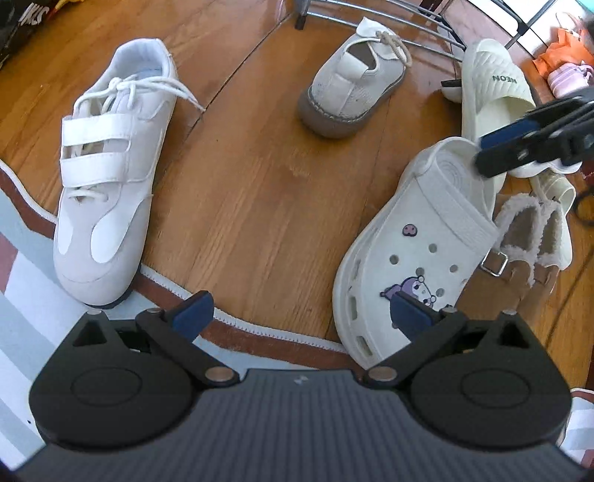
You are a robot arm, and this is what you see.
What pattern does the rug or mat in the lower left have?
It has a pattern of pale stripes or bands with a brown border.
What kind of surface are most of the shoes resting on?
Most of the shoes are resting on a brown wooden floor.
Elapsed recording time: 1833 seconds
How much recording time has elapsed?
The elapsed recording time is 1833 seconds.
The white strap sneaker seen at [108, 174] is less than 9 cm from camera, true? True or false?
false
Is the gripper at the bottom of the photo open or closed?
The gripper is open, with its two fingers spread apart.
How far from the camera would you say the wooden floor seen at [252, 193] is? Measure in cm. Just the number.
28.1
